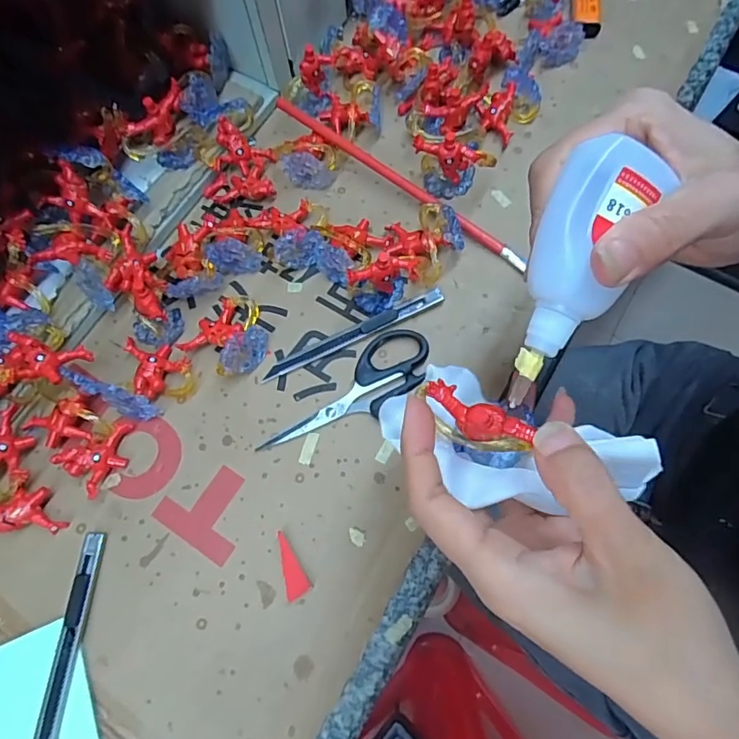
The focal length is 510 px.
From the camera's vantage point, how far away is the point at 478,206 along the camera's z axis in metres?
0.378

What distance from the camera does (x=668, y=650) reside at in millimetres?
154

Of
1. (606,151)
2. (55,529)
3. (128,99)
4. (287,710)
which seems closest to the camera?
(606,151)

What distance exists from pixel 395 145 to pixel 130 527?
34.0 centimetres

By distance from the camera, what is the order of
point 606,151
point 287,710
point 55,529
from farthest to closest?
point 55,529
point 287,710
point 606,151

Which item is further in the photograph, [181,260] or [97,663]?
[181,260]

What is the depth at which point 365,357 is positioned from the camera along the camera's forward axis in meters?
0.340

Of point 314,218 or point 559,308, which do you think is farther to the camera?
point 314,218

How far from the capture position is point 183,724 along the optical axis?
279mm

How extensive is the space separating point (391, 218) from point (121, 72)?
8.93 inches

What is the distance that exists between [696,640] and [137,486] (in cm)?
30.4

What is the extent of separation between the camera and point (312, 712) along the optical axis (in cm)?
28.0

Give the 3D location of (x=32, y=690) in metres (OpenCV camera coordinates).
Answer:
(-0.187, 0.178, 0.282)

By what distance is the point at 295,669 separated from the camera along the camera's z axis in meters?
0.287

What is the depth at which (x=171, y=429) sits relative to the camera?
0.341 meters

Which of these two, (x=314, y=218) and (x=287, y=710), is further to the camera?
(x=314, y=218)

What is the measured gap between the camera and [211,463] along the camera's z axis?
1.083 ft

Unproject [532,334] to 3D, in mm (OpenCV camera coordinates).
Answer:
(61, -13, 192)

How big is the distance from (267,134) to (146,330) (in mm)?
192

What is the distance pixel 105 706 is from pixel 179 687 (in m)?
0.042

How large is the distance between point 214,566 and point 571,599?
0.717 feet

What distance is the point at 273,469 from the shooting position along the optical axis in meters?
0.326

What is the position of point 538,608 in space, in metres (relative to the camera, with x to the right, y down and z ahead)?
(0.056, 0.079, 0.168)
